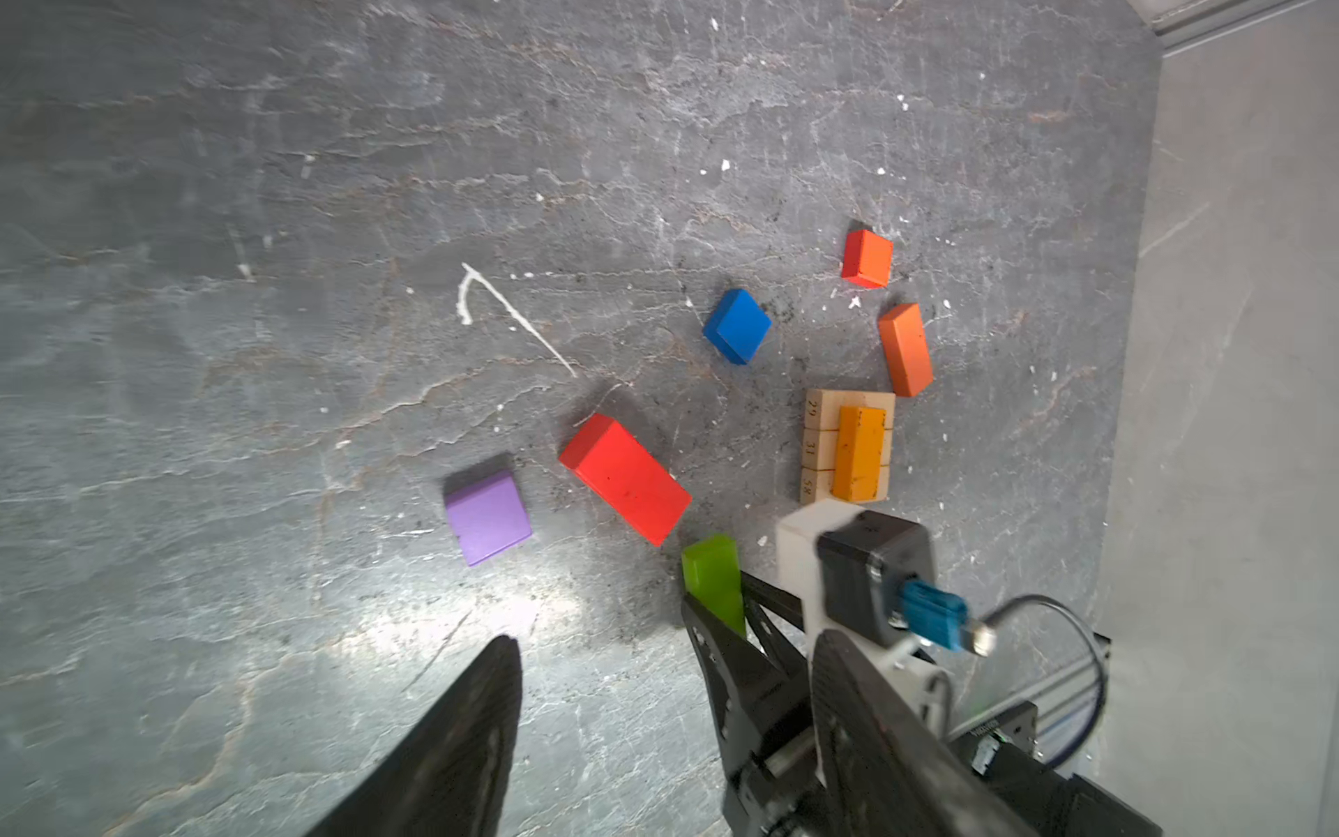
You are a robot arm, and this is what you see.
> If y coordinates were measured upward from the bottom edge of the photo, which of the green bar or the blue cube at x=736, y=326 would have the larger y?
the blue cube
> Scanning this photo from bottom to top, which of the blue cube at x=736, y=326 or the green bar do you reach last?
the blue cube
